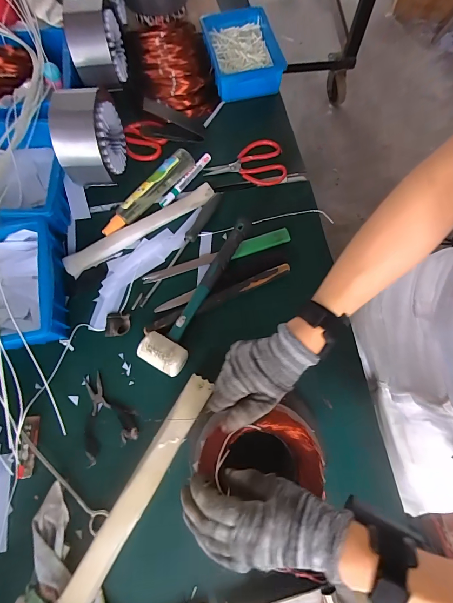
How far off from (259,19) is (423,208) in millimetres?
672

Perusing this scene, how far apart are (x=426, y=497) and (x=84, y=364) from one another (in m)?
0.560

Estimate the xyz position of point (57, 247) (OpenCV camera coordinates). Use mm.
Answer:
(-293, -95, 543)

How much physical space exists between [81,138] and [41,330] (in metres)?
0.314

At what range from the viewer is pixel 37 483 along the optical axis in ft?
1.551

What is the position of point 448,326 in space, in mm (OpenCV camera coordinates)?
(234, 26, 332)

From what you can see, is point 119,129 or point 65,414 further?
point 119,129

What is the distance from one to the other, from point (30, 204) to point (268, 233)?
42.8 centimetres

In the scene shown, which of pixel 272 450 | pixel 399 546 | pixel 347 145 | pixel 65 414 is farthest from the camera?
pixel 347 145

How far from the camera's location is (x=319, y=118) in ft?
4.850

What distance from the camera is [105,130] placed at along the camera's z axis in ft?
1.686

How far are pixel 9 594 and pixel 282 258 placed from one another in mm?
636

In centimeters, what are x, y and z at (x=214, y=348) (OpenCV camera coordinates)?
(-2.0, 7.9, 53.2)

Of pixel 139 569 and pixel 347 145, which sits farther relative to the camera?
pixel 347 145

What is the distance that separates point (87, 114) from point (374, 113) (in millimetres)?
1634

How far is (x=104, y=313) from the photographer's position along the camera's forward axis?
544 mm

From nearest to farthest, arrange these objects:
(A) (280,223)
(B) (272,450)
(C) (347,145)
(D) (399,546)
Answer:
(D) (399,546), (B) (272,450), (A) (280,223), (C) (347,145)

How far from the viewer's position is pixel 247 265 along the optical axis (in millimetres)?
560

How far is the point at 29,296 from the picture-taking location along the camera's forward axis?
0.511 m

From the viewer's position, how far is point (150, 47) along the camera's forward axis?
26.40 inches

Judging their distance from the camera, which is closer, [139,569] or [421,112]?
[139,569]

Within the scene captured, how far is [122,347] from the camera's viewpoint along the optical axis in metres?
0.527

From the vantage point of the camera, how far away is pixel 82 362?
52.4 cm
